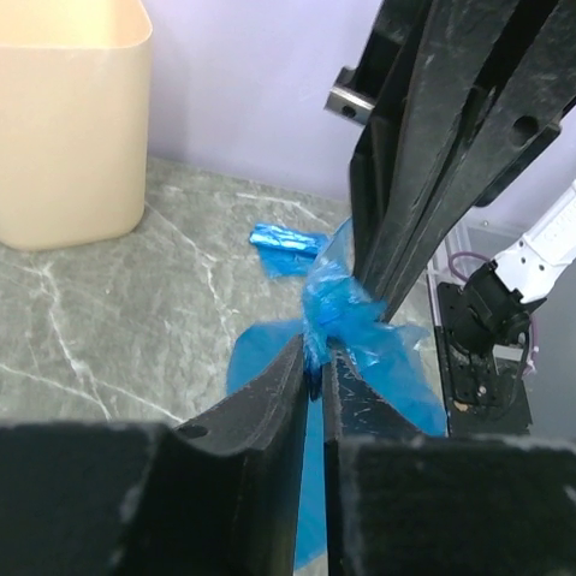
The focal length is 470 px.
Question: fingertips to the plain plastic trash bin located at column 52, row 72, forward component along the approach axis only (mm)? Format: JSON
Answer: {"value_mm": 322}

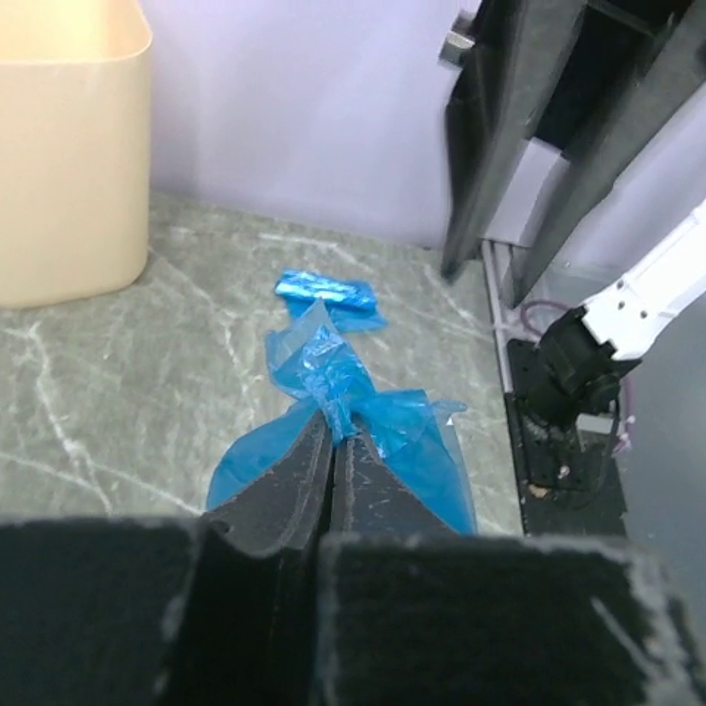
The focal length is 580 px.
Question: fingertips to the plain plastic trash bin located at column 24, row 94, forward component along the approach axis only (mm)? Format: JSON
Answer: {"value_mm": 322}

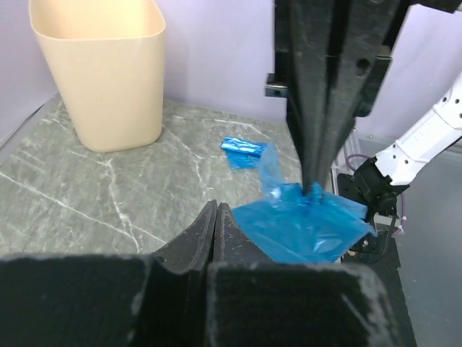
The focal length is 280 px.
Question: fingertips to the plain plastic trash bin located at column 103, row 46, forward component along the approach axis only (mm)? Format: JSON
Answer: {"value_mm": 343}

